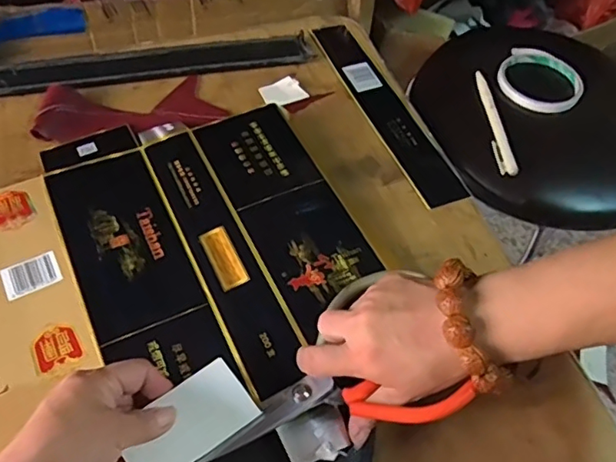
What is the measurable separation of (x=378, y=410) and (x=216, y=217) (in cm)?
20.9

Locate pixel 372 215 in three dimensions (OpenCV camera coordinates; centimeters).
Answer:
(5.8, -1.4, 49.9)

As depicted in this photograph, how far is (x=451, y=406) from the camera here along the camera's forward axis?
0.339 metres

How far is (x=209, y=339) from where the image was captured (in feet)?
1.329

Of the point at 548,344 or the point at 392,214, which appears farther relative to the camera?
the point at 392,214

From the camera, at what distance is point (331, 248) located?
44.6cm

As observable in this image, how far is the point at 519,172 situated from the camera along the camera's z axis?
528mm

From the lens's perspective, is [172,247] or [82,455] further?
[172,247]

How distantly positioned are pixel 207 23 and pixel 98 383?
1.496 ft

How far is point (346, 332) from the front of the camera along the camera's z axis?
350 mm

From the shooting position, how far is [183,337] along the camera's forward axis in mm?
406

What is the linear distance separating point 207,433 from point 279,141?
26.8 cm

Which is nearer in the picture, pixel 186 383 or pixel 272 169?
pixel 186 383

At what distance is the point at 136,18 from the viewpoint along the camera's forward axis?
0.604 m

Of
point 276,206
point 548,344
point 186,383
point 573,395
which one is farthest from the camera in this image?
point 276,206

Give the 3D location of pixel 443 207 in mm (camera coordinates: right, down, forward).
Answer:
(122, -21, 504)

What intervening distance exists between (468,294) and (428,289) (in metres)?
0.024

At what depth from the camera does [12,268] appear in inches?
16.79

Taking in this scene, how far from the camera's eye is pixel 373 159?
536 millimetres

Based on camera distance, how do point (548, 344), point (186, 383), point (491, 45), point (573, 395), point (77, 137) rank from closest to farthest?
point (548, 344)
point (186, 383)
point (573, 395)
point (77, 137)
point (491, 45)

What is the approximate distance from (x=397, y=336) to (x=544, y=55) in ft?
1.433

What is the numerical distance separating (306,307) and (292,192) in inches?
4.22

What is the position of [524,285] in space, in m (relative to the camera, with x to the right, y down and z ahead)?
(0.122, 0.031, 0.316)
